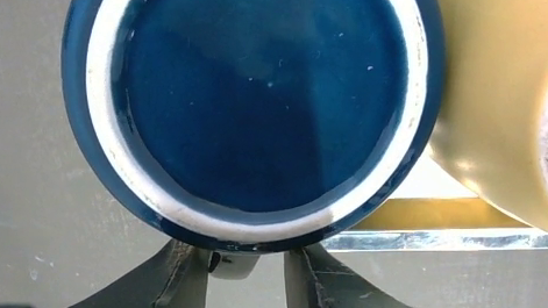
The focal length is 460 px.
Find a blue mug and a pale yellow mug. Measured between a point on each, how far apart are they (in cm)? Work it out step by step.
Blue mug: at (260, 66), depth: about 9.3 cm
Pale yellow mug: at (516, 90), depth: about 8.3 cm
Difference across the image: about 4.7 cm
Depth difference = 9.3 - 8.3 = 1.0 cm
Distance = sqrt(difference across the image^2 + depth difference^2) = sqrt(4.7^2 + 1.0^2) = 4.8 cm
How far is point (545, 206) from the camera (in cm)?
8.4
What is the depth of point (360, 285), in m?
0.09
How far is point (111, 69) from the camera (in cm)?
9.0
